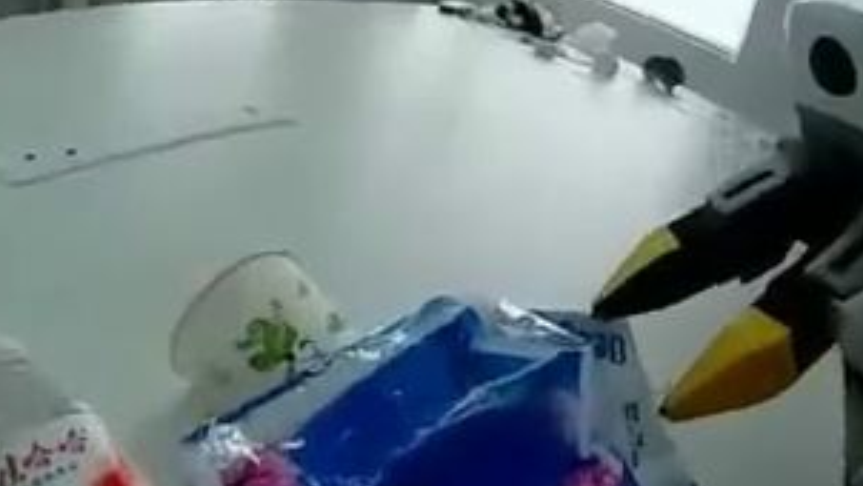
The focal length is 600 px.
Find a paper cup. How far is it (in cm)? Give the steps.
Pixel: (261, 318)
Endpoints: (180, 374), (314, 287)
Size in the image = sqrt((314 - 180)^2 + (374 - 287)^2) = 160 px
True size ≈ 6.7 cm
Distance = focal length * true size / size in the image = 600 * 6.7 / 160 = 25.1 cm
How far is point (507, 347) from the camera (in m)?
0.22
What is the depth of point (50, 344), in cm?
27.4
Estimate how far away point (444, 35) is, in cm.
118.0
